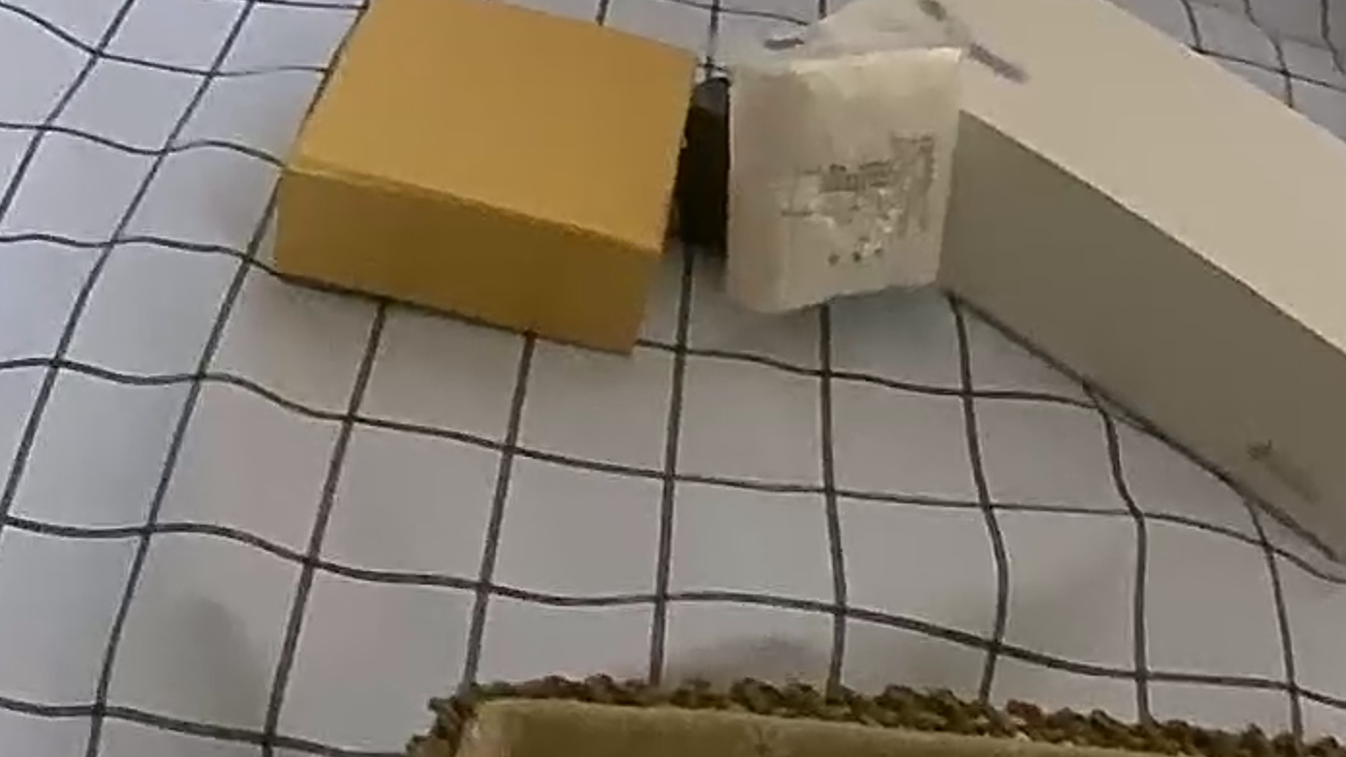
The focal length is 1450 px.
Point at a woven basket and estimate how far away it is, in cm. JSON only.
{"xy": [458, 756], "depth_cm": 22.4}
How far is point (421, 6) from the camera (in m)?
0.335
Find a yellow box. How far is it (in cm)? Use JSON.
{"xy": [487, 155], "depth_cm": 30.8}
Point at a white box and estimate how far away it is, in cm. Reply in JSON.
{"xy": [1213, 242], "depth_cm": 30.5}
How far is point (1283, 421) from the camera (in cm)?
31.2
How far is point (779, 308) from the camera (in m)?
0.322
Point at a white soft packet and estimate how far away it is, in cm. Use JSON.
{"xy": [835, 175], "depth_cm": 30.6}
